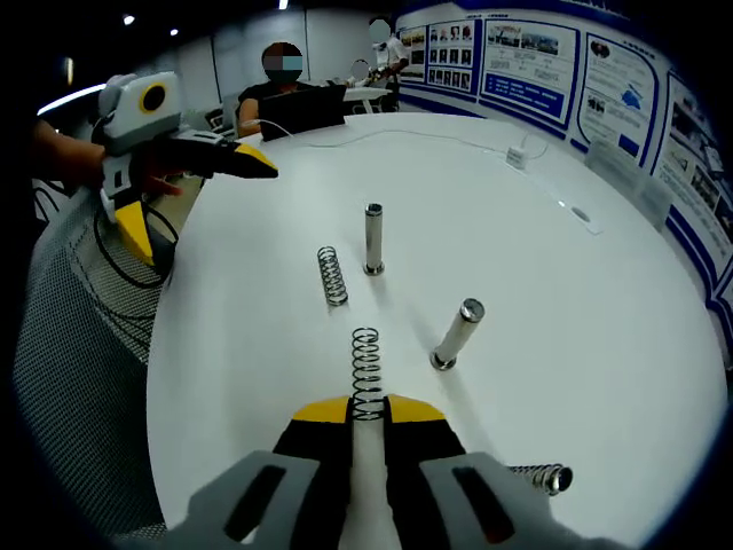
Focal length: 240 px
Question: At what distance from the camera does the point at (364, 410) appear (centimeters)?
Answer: 12.6

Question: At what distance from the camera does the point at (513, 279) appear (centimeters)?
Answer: 18.9

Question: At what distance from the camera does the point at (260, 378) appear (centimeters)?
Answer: 13.6

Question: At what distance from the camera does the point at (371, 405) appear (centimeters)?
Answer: 12.8

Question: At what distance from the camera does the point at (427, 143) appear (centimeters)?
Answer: 42.7

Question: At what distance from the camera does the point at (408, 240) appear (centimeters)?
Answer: 22.1

